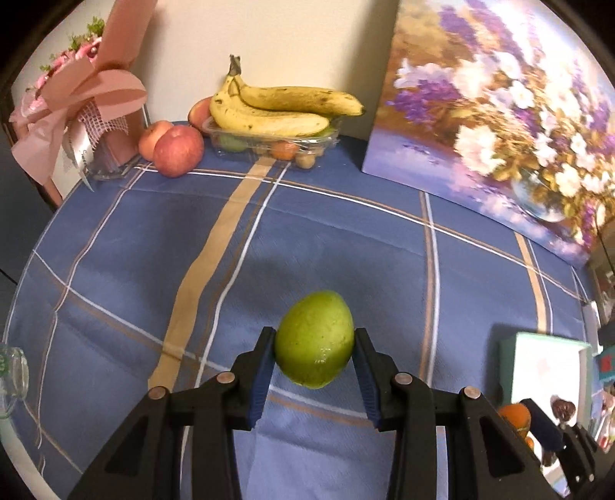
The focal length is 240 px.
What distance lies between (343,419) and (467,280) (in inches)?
7.97

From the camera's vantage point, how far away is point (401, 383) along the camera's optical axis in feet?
0.239

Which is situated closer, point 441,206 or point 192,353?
point 192,353

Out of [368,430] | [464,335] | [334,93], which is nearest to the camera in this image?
[368,430]

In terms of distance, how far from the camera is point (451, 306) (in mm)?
216

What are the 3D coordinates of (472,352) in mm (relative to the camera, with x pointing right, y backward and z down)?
(169, -194, 85)

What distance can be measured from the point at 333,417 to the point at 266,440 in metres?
0.057

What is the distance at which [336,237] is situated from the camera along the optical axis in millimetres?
243

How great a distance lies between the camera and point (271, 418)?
159 millimetres

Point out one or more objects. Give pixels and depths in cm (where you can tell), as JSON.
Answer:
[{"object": "flower painting", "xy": [499, 115]}, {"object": "pink wrapped bouquet", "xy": [84, 103]}, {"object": "green lemon-shaped fruit", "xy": [315, 339], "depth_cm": 10.1}, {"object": "blue checked tablecloth", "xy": [327, 239], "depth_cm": 24.2}]

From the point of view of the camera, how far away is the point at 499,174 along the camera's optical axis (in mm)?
239

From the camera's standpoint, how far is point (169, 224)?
237mm

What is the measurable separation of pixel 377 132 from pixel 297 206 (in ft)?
0.477

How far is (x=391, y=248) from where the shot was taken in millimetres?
243

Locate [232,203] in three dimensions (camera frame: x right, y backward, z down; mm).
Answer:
(-91, -256, -78)

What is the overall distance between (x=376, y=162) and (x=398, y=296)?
18.7cm

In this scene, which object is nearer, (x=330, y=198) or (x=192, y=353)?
(x=192, y=353)

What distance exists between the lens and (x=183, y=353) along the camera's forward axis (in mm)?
175
